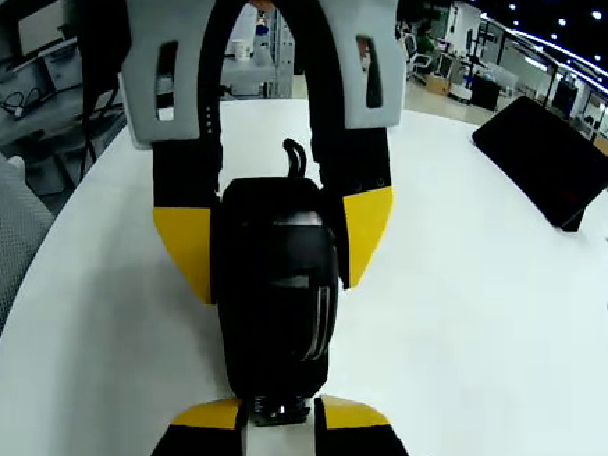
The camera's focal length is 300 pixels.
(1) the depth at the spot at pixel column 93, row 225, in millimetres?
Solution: ~204 mm
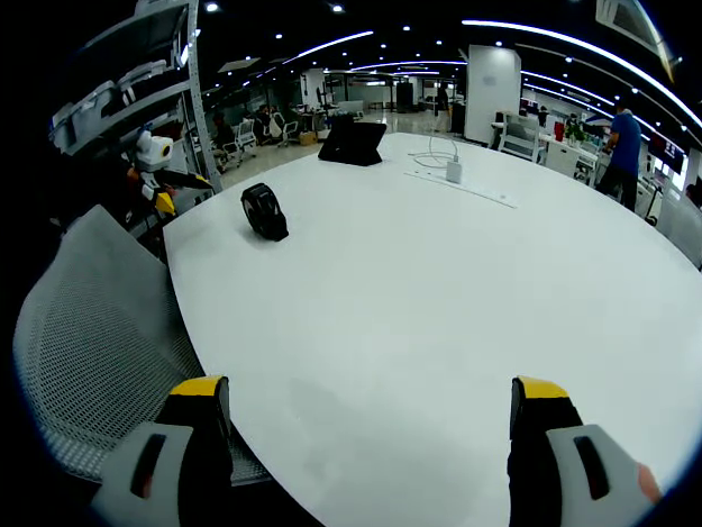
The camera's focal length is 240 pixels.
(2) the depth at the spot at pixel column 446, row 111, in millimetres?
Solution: ~4650 mm
